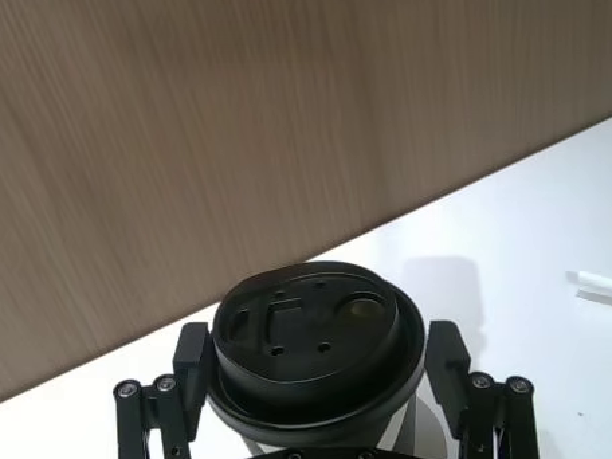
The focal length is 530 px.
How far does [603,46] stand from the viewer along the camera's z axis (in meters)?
0.500

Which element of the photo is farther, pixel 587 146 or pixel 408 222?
pixel 587 146

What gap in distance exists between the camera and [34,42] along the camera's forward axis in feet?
0.960

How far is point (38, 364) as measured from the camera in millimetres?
366

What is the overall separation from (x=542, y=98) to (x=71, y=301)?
43.8cm

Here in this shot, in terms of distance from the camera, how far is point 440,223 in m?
0.401

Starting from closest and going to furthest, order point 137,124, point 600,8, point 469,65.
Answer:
point 137,124 < point 469,65 < point 600,8

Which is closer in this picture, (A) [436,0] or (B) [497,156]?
(A) [436,0]

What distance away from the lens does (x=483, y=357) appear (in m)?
0.284

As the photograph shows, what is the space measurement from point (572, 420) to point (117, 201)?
0.290m

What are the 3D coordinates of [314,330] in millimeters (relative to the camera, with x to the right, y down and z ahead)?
(3, 32, 168)

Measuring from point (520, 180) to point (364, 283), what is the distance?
0.305m

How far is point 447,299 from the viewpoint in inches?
12.82

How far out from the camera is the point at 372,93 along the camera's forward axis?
1.331 ft

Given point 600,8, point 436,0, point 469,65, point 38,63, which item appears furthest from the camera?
point 600,8

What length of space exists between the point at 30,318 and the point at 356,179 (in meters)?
0.260

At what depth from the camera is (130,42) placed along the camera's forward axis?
1.033 ft

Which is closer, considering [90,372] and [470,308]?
[470,308]

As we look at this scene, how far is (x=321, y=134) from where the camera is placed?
0.399m

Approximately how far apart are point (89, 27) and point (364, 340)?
0.822 feet

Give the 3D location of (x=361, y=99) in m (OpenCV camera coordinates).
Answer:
(0.042, -0.099, 0.403)

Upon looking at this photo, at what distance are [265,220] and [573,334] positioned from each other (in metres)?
0.222

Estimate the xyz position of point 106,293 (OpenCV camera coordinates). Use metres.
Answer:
(-0.140, 0.045, 0.370)
